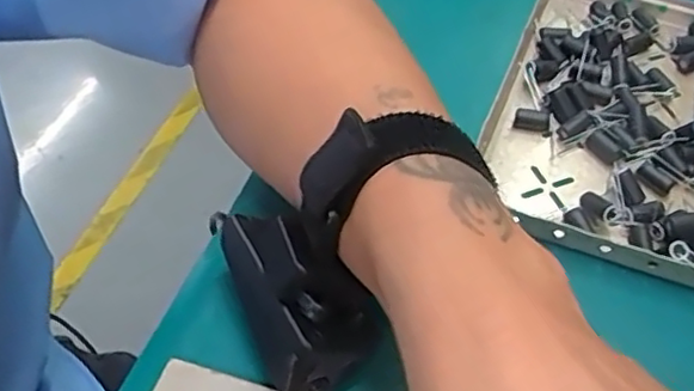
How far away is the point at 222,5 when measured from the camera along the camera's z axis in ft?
0.98

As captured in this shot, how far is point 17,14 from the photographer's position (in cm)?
28.5

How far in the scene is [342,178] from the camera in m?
0.22

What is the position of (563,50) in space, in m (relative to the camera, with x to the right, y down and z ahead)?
(0.112, -0.074, 0.357)

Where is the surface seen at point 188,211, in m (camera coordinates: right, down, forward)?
(-0.286, 0.032, 1.338)

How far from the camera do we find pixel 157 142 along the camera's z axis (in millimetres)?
1293

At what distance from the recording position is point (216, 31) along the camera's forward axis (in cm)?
29.7

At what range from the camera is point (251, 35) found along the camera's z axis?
28.8 cm

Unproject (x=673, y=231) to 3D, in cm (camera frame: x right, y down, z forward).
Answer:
(13.8, 1.5, 28.3)

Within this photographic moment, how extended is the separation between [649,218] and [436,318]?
153 mm

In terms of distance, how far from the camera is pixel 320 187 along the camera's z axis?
0.743 feet

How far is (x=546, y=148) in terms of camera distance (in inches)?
12.74

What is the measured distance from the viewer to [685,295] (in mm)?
279
